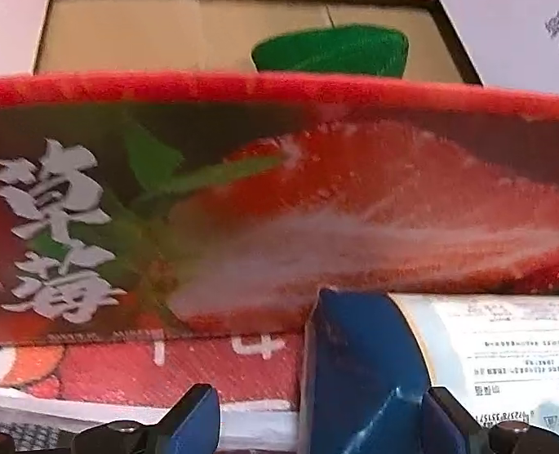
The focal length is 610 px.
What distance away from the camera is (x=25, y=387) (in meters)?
0.205

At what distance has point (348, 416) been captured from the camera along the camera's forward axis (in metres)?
0.156

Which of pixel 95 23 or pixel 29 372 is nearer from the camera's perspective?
pixel 29 372

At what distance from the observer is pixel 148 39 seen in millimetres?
314

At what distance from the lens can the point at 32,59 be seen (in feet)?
0.894

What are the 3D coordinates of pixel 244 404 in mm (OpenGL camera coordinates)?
(-13, -65, -216)

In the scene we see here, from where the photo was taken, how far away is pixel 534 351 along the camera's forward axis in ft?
0.597

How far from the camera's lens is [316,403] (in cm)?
16.8

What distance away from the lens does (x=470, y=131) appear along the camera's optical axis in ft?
0.474

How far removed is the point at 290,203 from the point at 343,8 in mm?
235

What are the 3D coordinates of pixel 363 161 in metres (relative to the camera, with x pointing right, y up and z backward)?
(0.021, 0.016, -0.149)

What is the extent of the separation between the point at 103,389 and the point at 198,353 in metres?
0.039

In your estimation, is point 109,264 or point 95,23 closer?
point 109,264

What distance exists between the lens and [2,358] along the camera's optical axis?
0.690 feet

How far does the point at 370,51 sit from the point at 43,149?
0.548 ft

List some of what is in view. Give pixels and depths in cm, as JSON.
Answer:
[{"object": "green soft pouch", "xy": [330, 51], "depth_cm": 26.2}, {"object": "white label", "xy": [461, 358], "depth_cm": 17.5}, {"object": "red strawberry-print box", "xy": [297, 202], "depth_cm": 16.0}]

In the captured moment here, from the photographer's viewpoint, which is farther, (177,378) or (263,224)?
(177,378)

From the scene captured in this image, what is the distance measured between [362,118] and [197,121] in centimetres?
3.7
